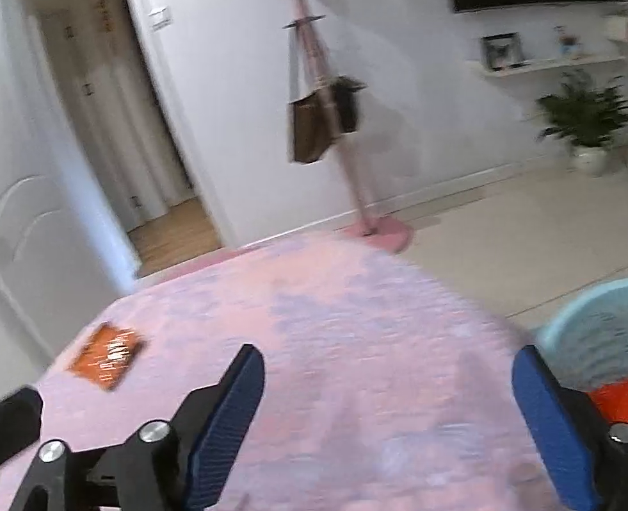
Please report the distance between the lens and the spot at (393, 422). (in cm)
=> 23.8 cm.
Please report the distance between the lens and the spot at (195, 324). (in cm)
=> 40.4 cm.
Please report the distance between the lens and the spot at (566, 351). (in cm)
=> 34.8 cm.
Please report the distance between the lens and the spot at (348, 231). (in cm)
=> 186.2 cm.
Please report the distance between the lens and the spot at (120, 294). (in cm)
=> 208.7 cm.
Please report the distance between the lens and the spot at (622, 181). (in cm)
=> 146.6 cm.
